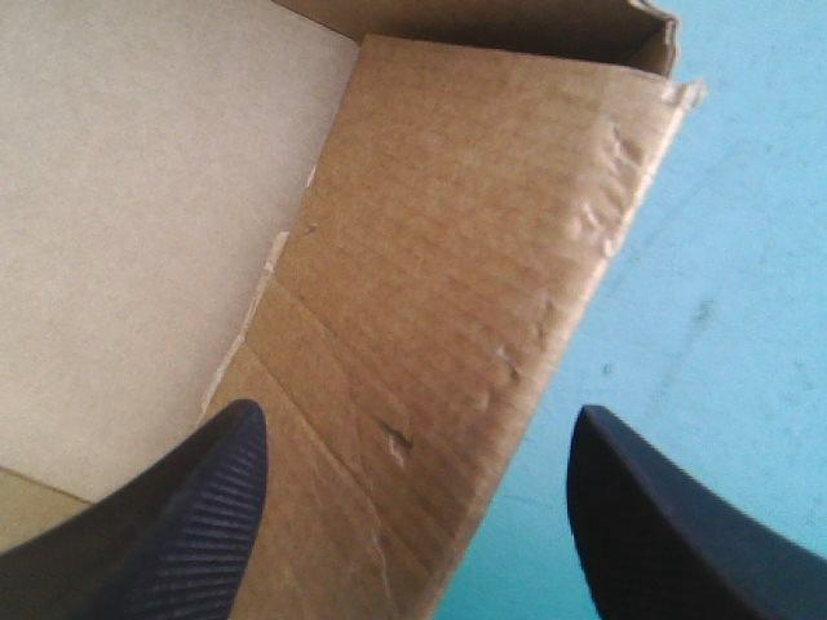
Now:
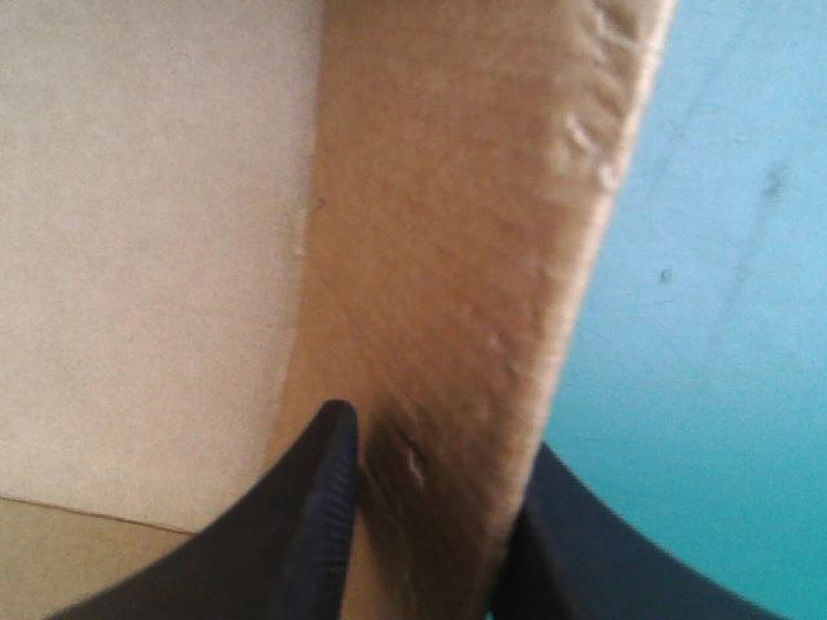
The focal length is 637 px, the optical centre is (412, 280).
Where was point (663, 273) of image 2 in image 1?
[606, 366]
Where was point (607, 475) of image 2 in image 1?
[530, 537]
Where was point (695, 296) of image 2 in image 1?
[628, 391]
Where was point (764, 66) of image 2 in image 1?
[708, 220]
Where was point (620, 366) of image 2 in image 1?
[558, 439]
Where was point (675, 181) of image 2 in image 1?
[627, 294]
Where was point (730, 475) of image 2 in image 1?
hidden
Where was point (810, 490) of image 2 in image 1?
hidden
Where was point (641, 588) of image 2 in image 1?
on the gripper
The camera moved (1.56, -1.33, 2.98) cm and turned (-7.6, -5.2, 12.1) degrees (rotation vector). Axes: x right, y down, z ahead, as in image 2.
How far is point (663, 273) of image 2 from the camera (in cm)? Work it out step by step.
Match in image 1: (606, 366)
Lens distortion: small
With the camera's turn undone = (606, 366) rotated by (7.6, 5.2, -12.1) degrees = (675, 233)
Parallax in y = 233 - 273 = -40 px
Pixels from centre = 233 - 280 = -47 px
Depth = (focal length · move down - pixels from centre · move ahead) / parallax = (637 · (-1.33) - (-47) · 2.98) / (-40) = (-847.21 - (-140.06)) / (-40) = -707.15 / (-40) = 17.7 cm
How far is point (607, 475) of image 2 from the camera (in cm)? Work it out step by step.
Match in image 1: (530, 537)
Lens distortion: small
With the camera's turn undone = (530, 537) rotated by (7.6, 5.2, -12.1) degrees = (627, 413)
Parallax in y = 413 - 475 = -62 px
Pixels from centre = 413 - 280 = 133 px
Depth = (focal length · move down - pixels from centre · move ahead) / parallax = (637 · (-1.33) - 133 · 2.98) / (-62) = (-847.21 - 396.34) / (-62) = -1243.55 / (-62) = 20.1 cm
